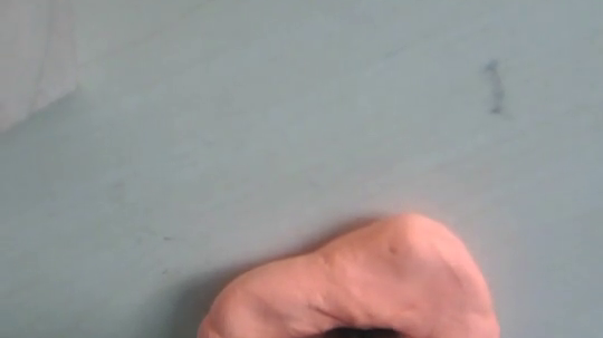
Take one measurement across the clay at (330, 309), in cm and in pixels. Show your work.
True size: about 6.1 cm
Edges: (211, 307), (493, 314)
Size in pixels = sqrt((493 - 211)^2 + (314 - 307)^2) = 282 px
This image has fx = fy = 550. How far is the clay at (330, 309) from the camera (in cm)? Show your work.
Distance = focal length * true size / size in pixels = 550 * 6.1 / 282 = 11.9 cm
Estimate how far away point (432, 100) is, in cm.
10.7
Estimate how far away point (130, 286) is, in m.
0.123
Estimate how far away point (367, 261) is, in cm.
11.1
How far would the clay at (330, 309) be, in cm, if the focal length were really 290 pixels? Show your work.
Distance = focal length * true size / size in pixels = 290 * 6.1 / 282 = 6.3 cm
